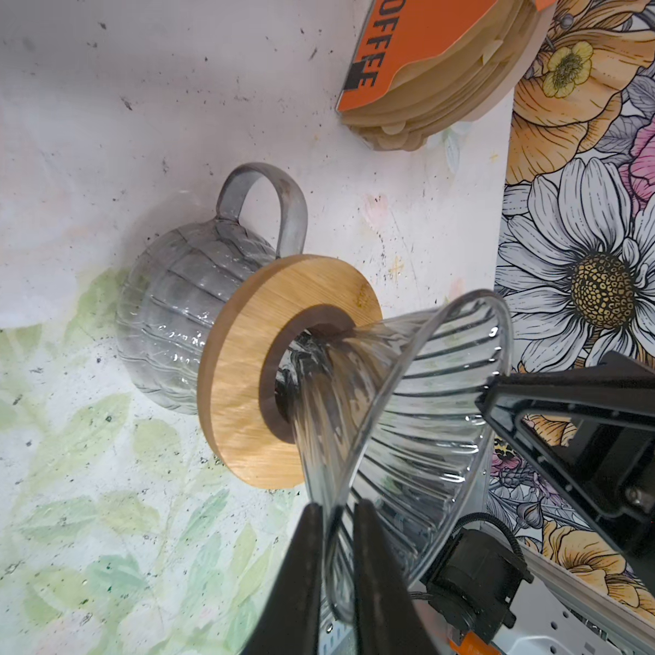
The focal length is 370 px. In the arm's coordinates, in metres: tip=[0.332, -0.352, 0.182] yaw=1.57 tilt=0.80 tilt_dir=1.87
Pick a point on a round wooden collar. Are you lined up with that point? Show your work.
Round wooden collar: pixel (308, 292)
Going straight down, the gripper lands at: (218, 430)
Error right in the picture ≈ 0.043 m
Error up in the picture ≈ 0.043 m
Picture right, in the arm's axes = (cos(yaw), sin(yaw)) = (cos(1.57), sin(1.57)) = (0.001, 1.000)
Picture up, in the arm's axes = (-sin(yaw), cos(yaw)) = (-1.000, 0.001)
Move = error right × picture right + error up × picture up = 0.043 × (0.001, 1.000) + 0.043 × (-1.000, 0.001) = (-0.043, 0.043) m
Target = tip + move = (0.332, -0.352) + (-0.043, 0.043) = (0.289, -0.309) m
Length of the move = √((-0.043)² + 0.043²) = 0.061 m
Lined up (within 0.02 m)? 0.061 ≥ 0.02, so no
